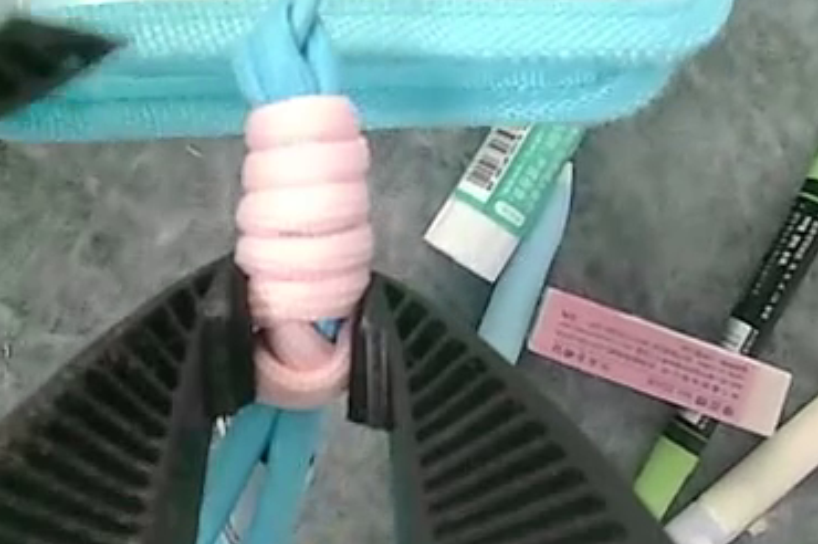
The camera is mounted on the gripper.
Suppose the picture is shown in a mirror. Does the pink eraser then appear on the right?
No.

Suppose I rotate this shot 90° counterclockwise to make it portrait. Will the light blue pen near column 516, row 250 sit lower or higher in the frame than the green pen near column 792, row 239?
Lower.

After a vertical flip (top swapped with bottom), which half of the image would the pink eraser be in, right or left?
Right.

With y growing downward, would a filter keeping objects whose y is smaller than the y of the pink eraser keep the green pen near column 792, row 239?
Yes.

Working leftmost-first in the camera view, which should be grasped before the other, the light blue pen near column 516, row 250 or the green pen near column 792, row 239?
The light blue pen.

